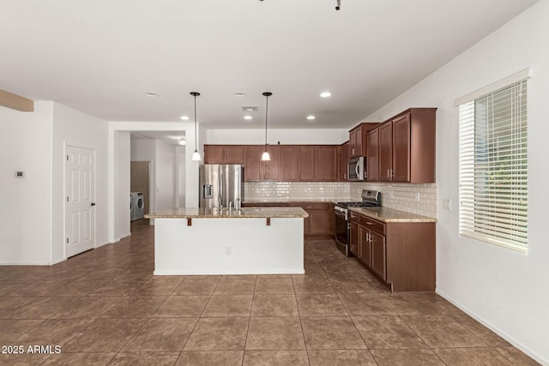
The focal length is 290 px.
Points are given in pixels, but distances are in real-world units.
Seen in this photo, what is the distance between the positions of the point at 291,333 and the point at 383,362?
0.77 meters

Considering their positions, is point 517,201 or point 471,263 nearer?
point 517,201

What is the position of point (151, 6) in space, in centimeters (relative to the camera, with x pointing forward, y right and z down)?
(210, -89, -128)

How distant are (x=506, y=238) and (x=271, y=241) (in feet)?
8.80

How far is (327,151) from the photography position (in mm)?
6785

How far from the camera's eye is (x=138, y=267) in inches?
175

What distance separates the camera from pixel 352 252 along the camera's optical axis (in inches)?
190

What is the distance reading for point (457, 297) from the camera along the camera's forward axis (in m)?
3.04

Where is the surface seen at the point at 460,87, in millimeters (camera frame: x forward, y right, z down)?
(3002, 1925, -987)

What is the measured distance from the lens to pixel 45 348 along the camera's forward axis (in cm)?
232

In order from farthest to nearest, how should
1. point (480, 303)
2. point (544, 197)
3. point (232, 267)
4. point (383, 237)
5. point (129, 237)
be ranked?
point (129, 237) > point (232, 267) > point (383, 237) > point (480, 303) > point (544, 197)

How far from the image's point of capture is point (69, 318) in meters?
2.81

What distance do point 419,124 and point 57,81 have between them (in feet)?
14.8

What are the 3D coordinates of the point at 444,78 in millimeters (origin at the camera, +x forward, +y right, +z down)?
(3256, 1914, -1177)

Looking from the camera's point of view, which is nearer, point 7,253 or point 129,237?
point 7,253

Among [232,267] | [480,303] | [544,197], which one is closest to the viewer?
[544,197]

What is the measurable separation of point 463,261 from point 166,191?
8.29 metres

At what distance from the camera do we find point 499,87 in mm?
2479

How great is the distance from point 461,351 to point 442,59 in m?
2.78

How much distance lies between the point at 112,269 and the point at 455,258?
15.0 ft

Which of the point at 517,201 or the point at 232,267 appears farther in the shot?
the point at 232,267

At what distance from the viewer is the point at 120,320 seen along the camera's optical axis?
278 cm

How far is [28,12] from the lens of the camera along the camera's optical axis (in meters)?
2.18
